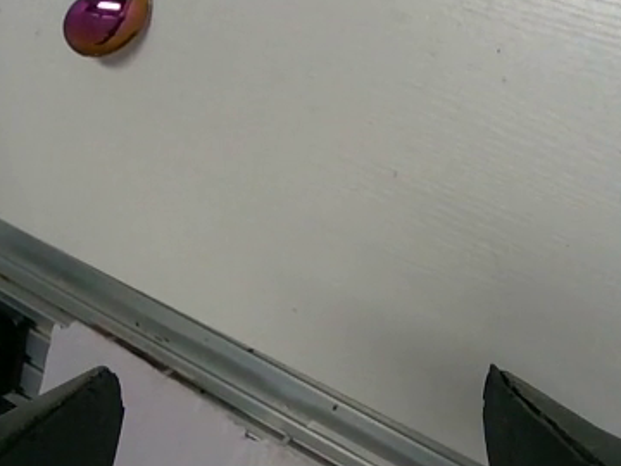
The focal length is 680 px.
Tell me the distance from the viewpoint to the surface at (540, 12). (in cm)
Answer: 32.4
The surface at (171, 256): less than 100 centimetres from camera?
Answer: Yep.
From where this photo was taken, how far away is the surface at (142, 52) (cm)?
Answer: 41.9
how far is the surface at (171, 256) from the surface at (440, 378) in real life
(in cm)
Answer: 18.6
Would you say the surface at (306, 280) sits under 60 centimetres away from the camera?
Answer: Yep.
